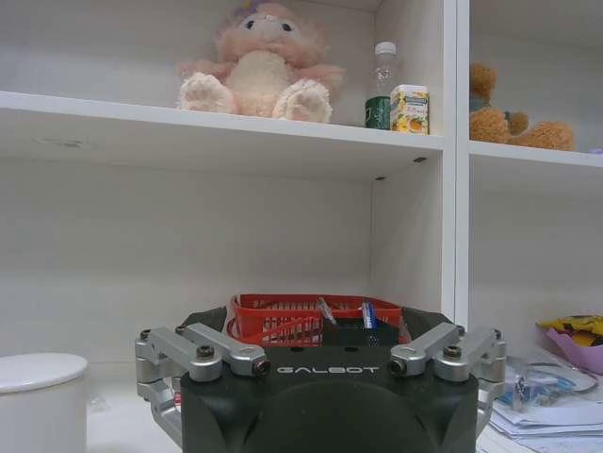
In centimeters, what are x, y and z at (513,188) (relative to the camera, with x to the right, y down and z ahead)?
(41.0, -7.8, 68.9)

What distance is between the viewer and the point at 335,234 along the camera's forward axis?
2.236 feet

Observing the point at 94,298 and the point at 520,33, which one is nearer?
the point at 94,298

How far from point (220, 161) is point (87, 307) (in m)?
0.323

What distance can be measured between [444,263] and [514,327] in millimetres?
417

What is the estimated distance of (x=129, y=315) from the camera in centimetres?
60.7

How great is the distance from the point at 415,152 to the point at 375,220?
21.1cm

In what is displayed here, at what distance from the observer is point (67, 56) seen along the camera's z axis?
61.2 cm

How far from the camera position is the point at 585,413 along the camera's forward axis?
429 millimetres

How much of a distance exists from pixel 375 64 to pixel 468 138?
0.204 metres

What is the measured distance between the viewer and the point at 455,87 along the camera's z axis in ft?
1.570

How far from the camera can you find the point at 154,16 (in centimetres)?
64.3

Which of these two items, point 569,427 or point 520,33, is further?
point 520,33

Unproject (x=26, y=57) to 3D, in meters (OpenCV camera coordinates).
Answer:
(-0.442, -0.283, 0.601)

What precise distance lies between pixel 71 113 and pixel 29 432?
0.987 ft

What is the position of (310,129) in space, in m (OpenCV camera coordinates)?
(0.017, -0.118, 0.436)

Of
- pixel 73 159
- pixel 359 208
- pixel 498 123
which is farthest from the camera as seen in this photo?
pixel 359 208

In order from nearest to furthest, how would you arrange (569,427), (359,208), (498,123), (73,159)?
(569,427) < (498,123) < (73,159) < (359,208)

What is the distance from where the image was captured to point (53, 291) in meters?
0.589

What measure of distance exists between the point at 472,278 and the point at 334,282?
28.8cm

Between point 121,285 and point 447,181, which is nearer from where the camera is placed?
point 447,181

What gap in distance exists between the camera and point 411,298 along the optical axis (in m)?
0.533

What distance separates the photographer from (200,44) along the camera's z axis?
65.4cm
